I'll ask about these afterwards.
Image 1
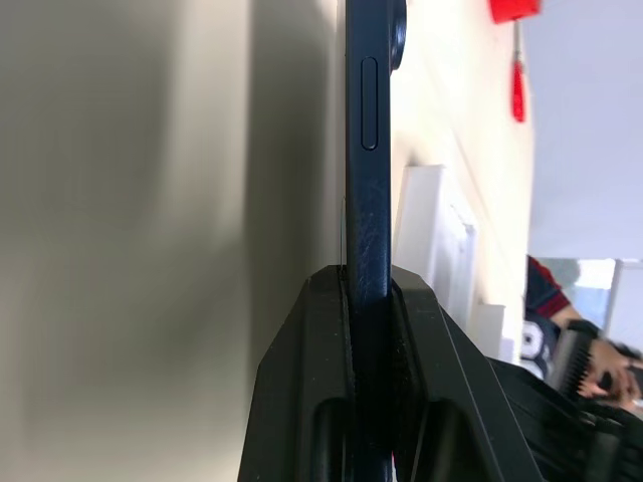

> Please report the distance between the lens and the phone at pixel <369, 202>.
Approx. 3.1 in.
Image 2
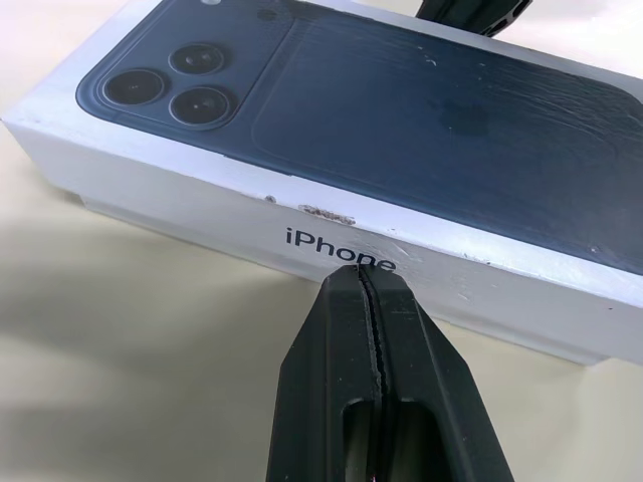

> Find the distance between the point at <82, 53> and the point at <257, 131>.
Approx. 2.2 in.
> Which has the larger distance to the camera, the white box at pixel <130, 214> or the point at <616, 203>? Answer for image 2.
The white box at pixel <130, 214>.
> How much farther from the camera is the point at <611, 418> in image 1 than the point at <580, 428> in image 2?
1.4 in.
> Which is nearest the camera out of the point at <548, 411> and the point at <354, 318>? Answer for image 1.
The point at <354, 318>.
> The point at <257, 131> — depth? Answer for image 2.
Approx. 3.9 in.
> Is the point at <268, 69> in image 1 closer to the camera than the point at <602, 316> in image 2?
No.
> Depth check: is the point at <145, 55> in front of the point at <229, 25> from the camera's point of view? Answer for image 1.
Yes.
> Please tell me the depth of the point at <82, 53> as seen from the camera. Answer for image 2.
Approx. 4.3 in.
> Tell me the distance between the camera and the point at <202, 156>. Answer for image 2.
Approx. 3.7 in.
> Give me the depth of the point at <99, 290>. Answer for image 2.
Approx. 4.7 in.
